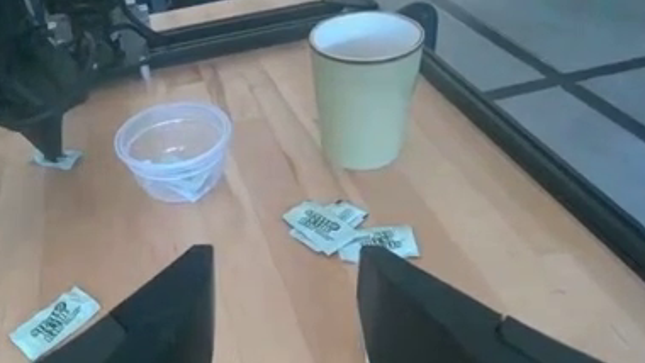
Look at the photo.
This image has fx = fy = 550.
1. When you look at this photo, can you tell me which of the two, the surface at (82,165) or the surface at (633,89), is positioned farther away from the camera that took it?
the surface at (633,89)
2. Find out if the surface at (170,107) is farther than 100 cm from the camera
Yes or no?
no
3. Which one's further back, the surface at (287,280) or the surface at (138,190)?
the surface at (138,190)
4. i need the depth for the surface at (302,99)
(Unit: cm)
around 62.7 cm
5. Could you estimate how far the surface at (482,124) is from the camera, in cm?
around 56.9 cm
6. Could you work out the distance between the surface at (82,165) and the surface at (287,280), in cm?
around 26.5 cm
